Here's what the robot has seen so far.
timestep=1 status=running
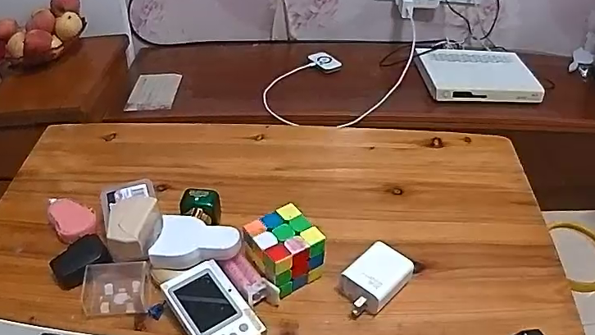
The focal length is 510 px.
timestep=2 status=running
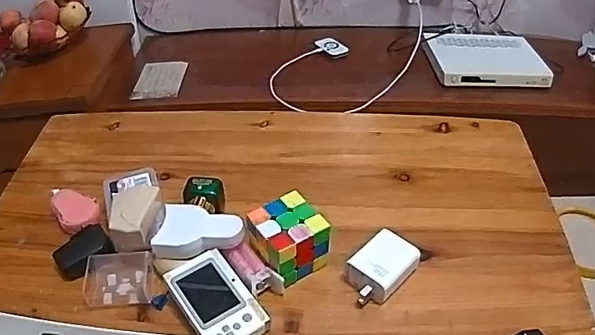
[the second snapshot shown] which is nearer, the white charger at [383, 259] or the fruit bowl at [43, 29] the white charger
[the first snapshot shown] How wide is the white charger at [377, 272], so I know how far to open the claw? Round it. about 6 centimetres
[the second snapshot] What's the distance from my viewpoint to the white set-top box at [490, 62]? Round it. about 122 centimetres
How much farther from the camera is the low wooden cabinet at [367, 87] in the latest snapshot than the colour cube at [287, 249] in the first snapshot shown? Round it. 79 centimetres
